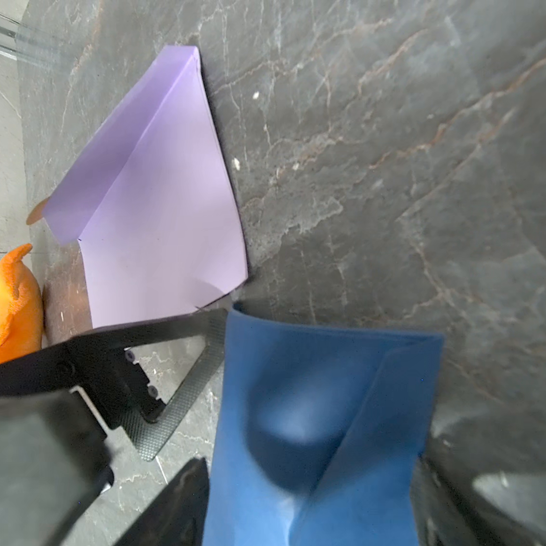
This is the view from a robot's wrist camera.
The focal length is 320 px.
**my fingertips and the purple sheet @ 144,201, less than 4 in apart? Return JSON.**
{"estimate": false}

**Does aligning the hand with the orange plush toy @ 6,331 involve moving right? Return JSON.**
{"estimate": false}

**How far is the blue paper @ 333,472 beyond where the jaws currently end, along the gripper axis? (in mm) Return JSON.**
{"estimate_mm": 11}

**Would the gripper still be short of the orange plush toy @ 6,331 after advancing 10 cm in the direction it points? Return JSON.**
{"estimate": true}

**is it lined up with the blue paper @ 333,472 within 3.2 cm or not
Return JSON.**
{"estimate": true}

